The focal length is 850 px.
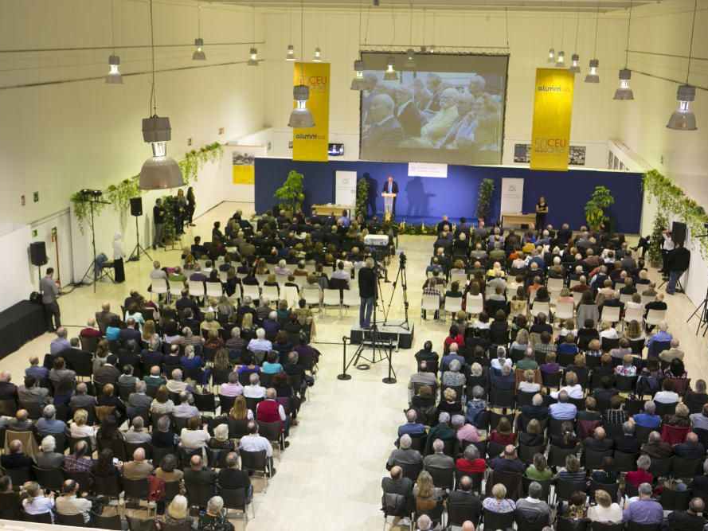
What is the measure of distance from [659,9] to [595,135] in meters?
7.88

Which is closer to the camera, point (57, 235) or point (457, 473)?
point (457, 473)

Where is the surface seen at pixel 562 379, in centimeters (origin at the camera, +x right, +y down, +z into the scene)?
(338, 185, 1374)

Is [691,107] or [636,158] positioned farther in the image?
[636,158]

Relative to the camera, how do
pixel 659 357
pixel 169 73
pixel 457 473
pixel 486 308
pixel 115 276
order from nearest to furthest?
pixel 457 473 → pixel 659 357 → pixel 486 308 → pixel 115 276 → pixel 169 73

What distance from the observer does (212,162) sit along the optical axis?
94.6 ft

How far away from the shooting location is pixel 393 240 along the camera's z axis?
23.7m

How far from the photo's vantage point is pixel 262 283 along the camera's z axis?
18.2m

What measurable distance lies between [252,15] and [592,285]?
19284mm

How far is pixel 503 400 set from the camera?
12.5m

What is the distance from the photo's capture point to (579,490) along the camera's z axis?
32.2 ft

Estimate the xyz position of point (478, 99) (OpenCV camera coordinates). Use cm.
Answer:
(410, -546, 2791)

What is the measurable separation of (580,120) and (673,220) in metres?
10.9

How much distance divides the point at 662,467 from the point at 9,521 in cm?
743

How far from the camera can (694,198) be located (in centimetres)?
2077

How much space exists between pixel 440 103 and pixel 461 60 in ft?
5.29

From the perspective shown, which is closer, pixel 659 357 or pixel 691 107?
pixel 659 357

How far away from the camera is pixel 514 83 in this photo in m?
32.1

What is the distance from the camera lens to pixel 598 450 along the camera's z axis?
1056 centimetres

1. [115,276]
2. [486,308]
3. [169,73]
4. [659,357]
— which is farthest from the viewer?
[169,73]

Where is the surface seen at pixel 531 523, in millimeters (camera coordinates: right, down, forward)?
(1899, 2759, 9055)

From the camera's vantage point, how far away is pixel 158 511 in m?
10.3

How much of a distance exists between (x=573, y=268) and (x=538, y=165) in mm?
5990
